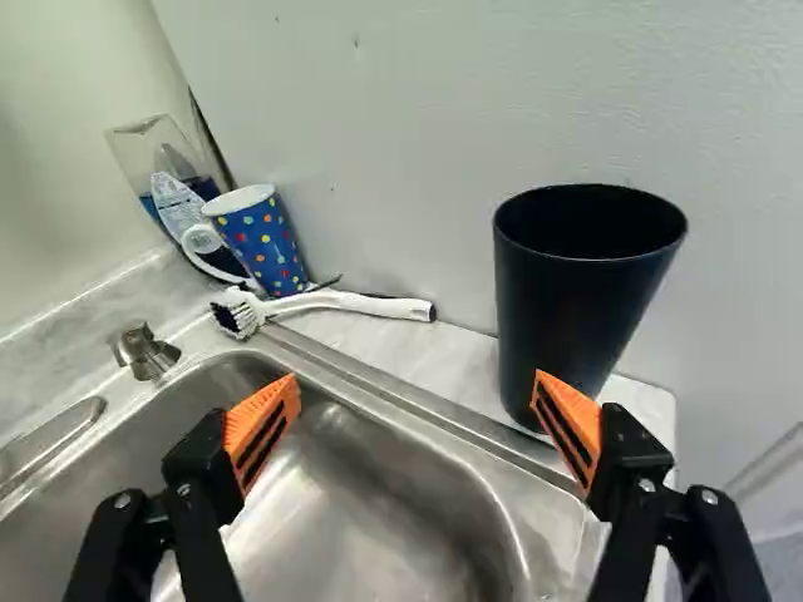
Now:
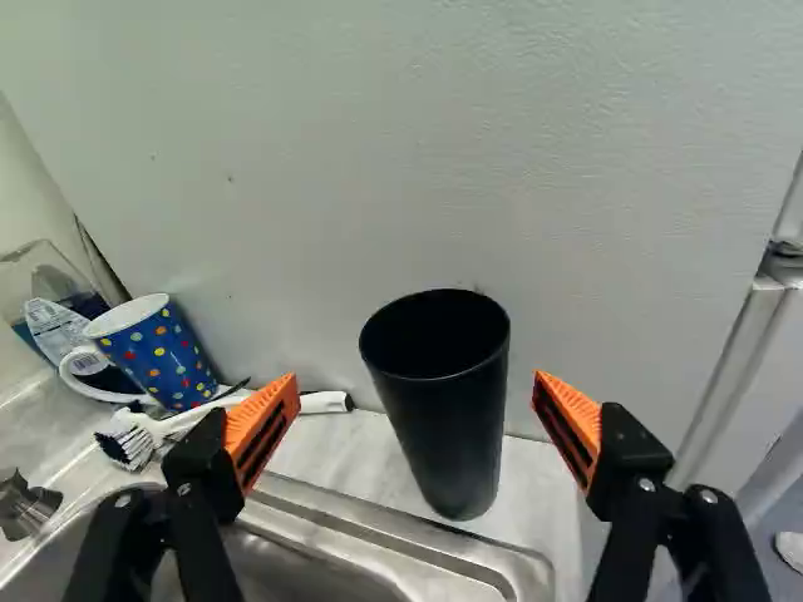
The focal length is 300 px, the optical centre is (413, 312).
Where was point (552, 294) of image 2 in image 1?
[727, 202]
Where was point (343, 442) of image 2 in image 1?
[424, 346]
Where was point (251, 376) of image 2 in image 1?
[340, 277]
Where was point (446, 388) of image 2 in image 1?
[600, 274]
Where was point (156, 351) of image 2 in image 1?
[263, 238]
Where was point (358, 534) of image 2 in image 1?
[436, 423]
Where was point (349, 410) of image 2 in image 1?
[431, 321]
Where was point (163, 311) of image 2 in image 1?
[270, 200]
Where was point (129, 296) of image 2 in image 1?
[236, 187]
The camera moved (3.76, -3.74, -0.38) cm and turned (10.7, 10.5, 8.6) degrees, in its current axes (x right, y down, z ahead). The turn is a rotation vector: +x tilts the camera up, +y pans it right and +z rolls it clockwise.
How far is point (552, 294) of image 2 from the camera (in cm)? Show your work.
In image 1: (727, 202)
Lens distortion: too large to triangulate
Depth ≈ 20.3 cm
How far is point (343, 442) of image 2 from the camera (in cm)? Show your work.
In image 1: (424, 346)
Lens distortion: small
Corrected for the turn = (424, 346) rotated by (-10.7, -10.5, -8.6) degrees = (378, 407)
Parallax in x = 378 − 343 = 35 px
Pixels from centre = 378 − 413 = -35 px
Depth = (focal length × move right − pixels from centre × move ahead) ÷ parallax = (300 × 3.76 − (-35) × (-0.38)) ÷ 35 = (1128 − 13.3) ÷ 35 = 1114.7 ÷ 35 = 31.8 cm
